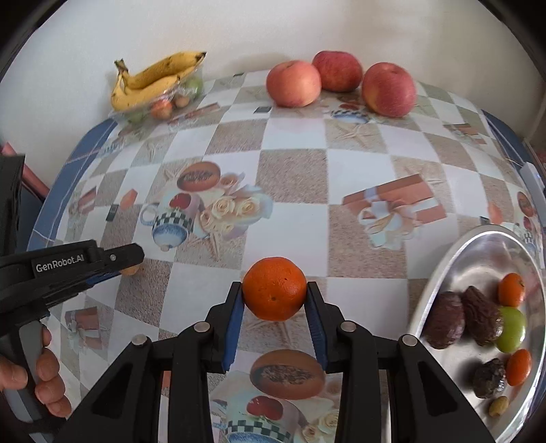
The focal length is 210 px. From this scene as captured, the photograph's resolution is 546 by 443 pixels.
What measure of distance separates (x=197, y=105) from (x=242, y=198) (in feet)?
0.792

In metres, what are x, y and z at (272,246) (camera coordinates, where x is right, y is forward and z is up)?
(0.000, 0.167, -0.010)

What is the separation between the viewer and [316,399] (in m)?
0.112

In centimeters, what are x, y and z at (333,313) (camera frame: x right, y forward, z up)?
(2.9, 8.9, -3.7)

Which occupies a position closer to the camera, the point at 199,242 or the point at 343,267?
the point at 343,267

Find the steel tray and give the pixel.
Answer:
(478, 249)

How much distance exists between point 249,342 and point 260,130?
217 millimetres

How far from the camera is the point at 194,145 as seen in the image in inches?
9.21

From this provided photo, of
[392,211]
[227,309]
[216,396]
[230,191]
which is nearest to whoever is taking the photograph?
[227,309]

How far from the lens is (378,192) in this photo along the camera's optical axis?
167 millimetres

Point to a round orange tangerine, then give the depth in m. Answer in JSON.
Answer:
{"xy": [275, 294], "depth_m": 0.104}

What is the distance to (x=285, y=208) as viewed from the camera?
0.178 meters

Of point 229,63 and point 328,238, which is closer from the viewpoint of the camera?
point 328,238

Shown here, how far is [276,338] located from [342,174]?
0.150 m

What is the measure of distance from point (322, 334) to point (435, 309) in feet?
0.322

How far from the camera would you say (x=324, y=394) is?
0.114 metres

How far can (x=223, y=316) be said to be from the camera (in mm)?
88

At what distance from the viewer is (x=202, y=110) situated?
280 millimetres

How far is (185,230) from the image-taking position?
186 millimetres
